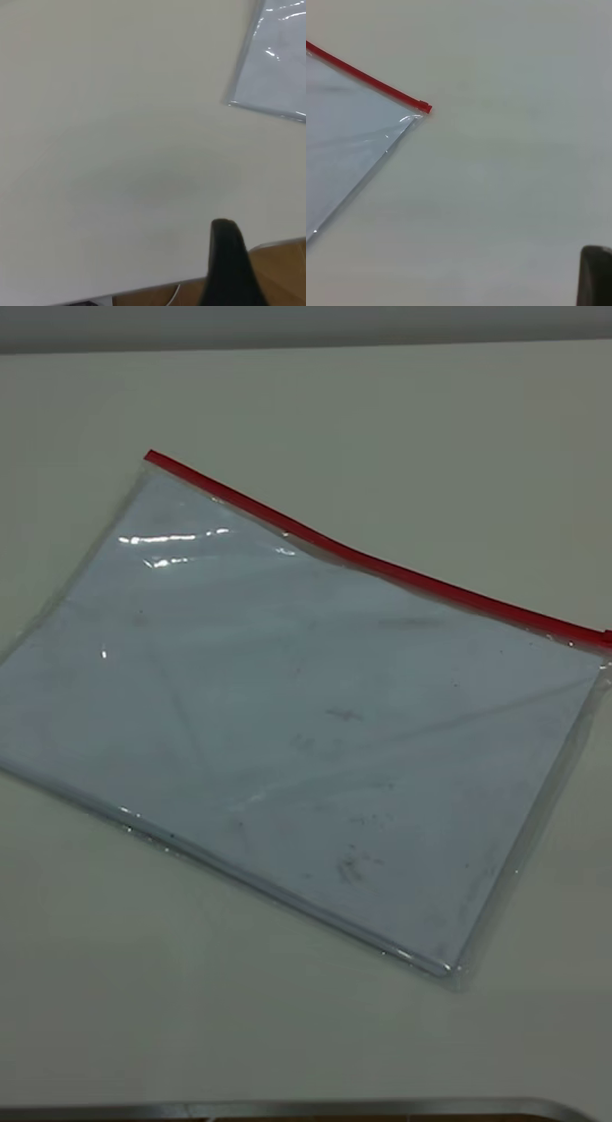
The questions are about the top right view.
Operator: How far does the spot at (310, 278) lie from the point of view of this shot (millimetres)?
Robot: 473 millimetres
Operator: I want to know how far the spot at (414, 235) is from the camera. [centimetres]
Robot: 49.2 centimetres
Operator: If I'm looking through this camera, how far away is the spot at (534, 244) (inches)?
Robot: 19.1 inches
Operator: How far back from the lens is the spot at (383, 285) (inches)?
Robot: 18.4 inches
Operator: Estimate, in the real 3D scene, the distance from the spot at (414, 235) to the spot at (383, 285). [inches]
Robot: 2.2 inches
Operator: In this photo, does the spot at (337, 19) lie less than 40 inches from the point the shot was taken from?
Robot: yes
